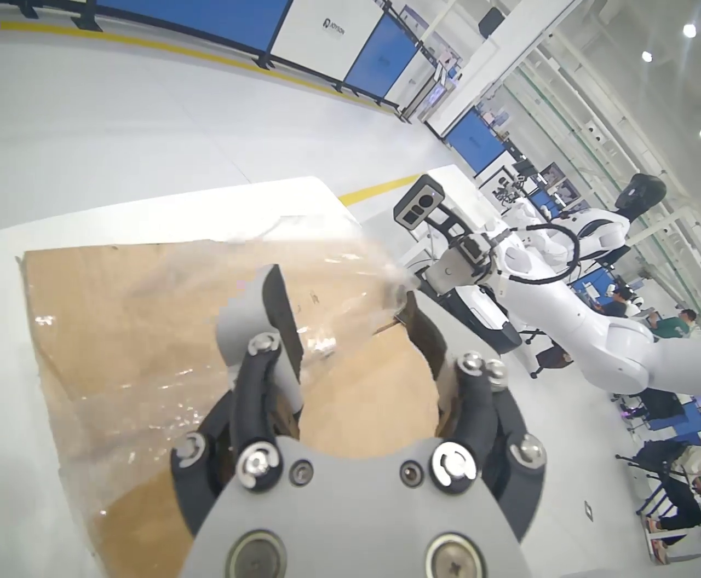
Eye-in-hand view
What's the camera depth reading for the spot at pixel 196,158? -> That's 1.38 m.
If I'm looking through this camera, how far away is the spot at pixel 297,121? -> Around 2.38 m.
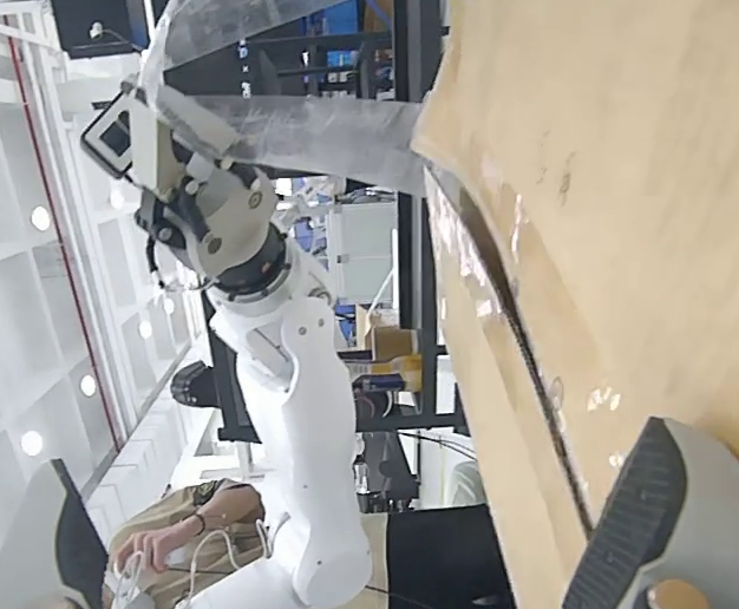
What's the camera depth reading for the spot at pixel 2,357? -> That's 4.70 m.
If I'm looking through this camera, how far away is the spot at pixel 83,545? -> Around 0.10 m.
